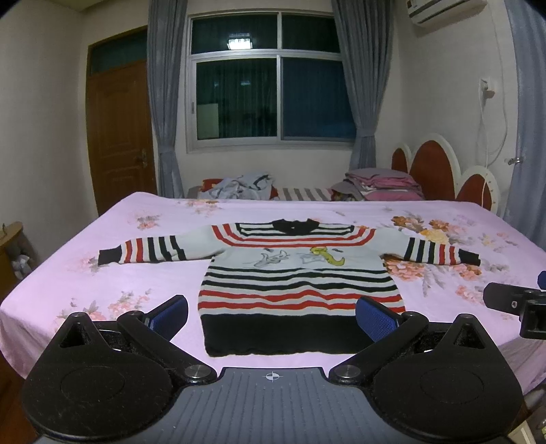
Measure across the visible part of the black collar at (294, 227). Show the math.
Physical size ≈ 14.9 cm
Edge pixels: (273, 227), (318, 227)
Size in pixels = 318 - 273 = 45 px
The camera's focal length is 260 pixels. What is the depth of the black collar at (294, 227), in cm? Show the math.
Distance from the camera = focal length * physical size / size in pixels = 260 * 14.9 / 45 = 86.1 cm
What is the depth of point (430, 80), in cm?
153.6
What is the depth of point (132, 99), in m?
2.01
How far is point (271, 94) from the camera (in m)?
2.18
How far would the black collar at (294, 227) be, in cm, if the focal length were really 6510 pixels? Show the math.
Distance from the camera = focal length * physical size / size in pixels = 6510 * 14.9 / 45 = 2155.5 cm
